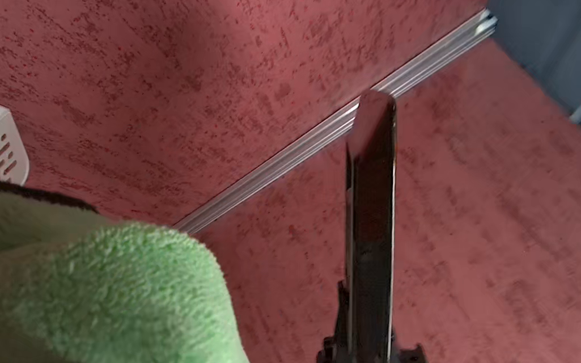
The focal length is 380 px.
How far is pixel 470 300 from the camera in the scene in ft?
2.44

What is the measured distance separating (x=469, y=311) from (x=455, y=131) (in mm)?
308

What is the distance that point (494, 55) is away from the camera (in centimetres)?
85.1

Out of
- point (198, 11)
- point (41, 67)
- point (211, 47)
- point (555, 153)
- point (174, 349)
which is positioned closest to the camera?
point (174, 349)

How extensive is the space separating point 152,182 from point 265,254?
297 millimetres

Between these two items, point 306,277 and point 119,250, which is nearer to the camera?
point 119,250

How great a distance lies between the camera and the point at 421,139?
2.749 feet

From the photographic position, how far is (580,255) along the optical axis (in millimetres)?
735

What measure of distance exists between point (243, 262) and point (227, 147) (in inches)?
10.30

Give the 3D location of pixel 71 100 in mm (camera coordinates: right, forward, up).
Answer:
(-272, 436, 97)

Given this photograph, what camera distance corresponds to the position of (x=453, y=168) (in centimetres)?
81.0

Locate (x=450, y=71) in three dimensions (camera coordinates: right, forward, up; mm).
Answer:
(291, 862, 193)

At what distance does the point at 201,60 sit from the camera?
20.28 inches

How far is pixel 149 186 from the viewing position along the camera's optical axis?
0.69 meters

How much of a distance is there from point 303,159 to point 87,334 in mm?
817

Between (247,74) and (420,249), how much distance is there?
44.6 centimetres

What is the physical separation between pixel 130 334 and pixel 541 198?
82.5cm

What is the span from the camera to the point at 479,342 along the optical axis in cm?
72.4

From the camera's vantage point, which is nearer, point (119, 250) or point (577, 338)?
point (119, 250)

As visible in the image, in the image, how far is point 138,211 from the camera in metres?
0.73

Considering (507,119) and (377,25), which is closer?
(377,25)

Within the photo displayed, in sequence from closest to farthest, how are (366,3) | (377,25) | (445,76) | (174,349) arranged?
1. (174,349)
2. (366,3)
3. (377,25)
4. (445,76)

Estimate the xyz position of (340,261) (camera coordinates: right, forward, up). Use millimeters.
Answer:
(91, 806, -153)
